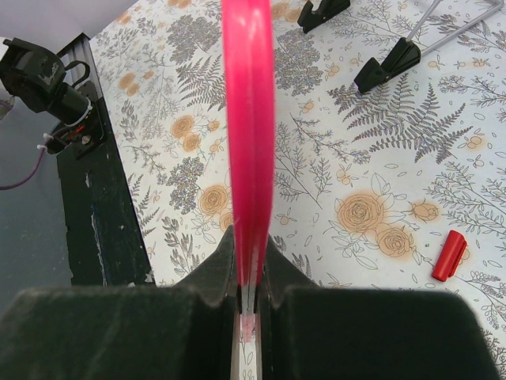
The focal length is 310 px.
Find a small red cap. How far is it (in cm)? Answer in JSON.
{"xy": [455, 245], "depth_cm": 25.1}
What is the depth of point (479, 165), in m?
0.274
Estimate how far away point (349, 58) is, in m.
0.387
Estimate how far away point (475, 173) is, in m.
0.272
